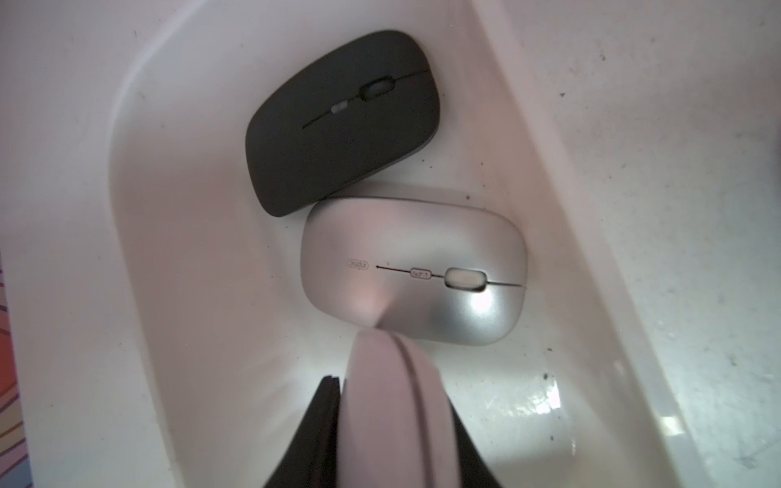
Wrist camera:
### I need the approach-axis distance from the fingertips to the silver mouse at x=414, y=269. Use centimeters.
Close to 3.5 cm.

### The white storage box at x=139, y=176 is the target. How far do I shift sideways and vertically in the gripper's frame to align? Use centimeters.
It's 11.7 cm left and 5.6 cm up in the gripper's frame.

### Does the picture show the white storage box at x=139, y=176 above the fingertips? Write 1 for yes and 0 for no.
1.

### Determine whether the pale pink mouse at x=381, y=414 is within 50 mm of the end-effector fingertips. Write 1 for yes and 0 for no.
1

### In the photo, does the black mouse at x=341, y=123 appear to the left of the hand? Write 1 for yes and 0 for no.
1

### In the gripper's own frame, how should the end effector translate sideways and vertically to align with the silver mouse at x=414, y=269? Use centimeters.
The sideways and vertical offset from the gripper's axis to the silver mouse at x=414, y=269 is 0.9 cm right and 2.5 cm up.

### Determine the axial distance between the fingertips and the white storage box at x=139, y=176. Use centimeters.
About 6.2 cm.

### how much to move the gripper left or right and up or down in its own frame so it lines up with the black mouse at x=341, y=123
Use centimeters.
To line the gripper up with the black mouse at x=341, y=123 in its own frame, it should move 2.3 cm left and 7.6 cm up.

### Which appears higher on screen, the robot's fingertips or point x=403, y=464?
In the photo, the robot's fingertips appear higher than point x=403, y=464.

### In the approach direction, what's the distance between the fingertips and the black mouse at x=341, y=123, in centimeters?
The black mouse at x=341, y=123: 7.4 cm.

